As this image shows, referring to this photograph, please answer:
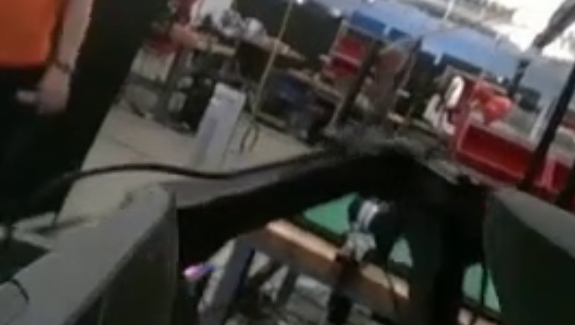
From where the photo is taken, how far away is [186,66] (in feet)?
19.23

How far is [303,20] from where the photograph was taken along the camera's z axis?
5.62 meters

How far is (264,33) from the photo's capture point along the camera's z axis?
5.68 m

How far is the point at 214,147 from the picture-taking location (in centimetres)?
359.6

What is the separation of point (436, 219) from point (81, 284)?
1.768ft

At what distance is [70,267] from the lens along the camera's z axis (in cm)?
7.7

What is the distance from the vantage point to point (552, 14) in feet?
17.10

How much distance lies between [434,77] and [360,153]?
16.366ft

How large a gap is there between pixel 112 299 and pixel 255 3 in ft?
18.86

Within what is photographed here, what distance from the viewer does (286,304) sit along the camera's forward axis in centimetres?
306.5

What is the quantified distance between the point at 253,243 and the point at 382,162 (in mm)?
1260

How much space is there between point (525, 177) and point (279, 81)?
10.780 ft

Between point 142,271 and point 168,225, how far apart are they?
1.2 cm

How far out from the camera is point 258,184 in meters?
0.55

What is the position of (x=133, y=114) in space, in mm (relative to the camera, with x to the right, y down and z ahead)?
(-1314, -415, 5998)

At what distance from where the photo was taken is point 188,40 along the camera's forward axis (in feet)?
18.94

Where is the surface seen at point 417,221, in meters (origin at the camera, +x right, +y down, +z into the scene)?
(0.114, 0.051, 0.632)

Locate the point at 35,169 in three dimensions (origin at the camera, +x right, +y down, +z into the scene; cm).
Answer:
(-115.9, 2.7, 323.9)
